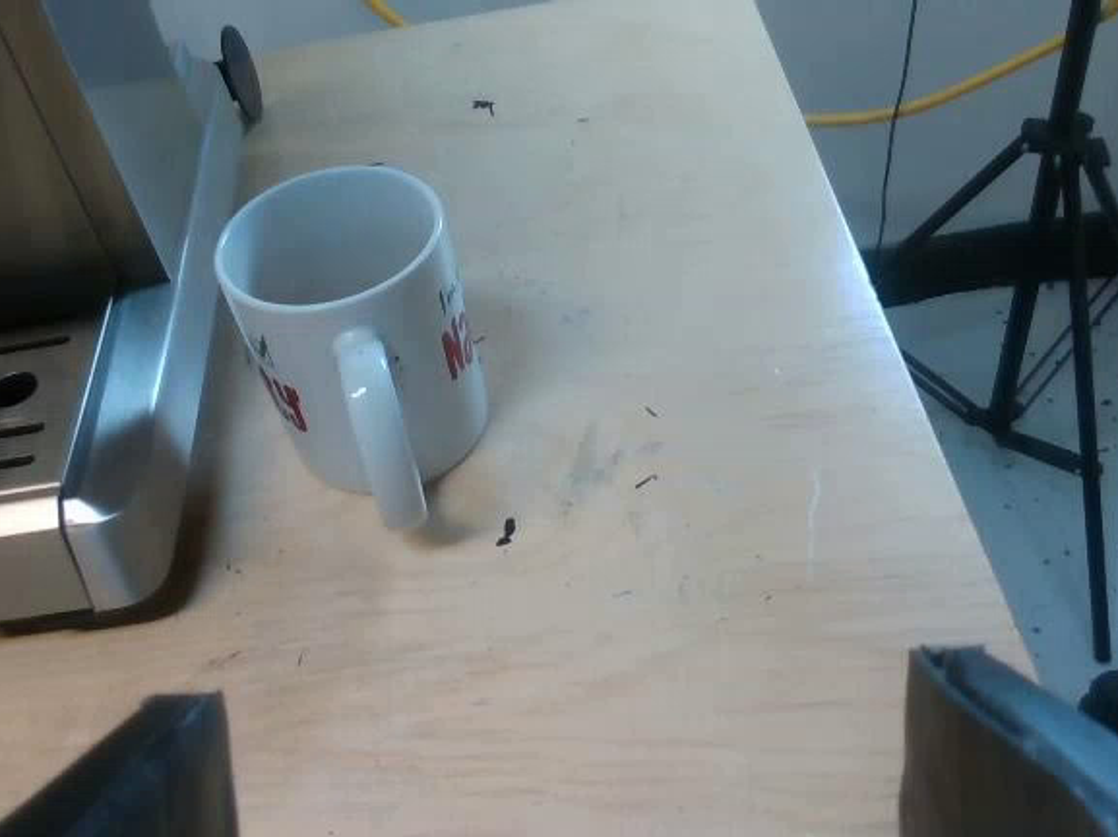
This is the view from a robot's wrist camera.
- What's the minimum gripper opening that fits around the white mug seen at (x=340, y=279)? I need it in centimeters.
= 7.8
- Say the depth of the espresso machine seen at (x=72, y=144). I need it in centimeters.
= 44.0
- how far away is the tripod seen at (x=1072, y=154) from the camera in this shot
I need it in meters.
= 1.086
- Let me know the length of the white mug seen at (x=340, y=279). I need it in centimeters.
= 12.2
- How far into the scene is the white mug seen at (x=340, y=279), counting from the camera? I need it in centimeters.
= 47.0
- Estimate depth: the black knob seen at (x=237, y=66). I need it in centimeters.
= 63.1
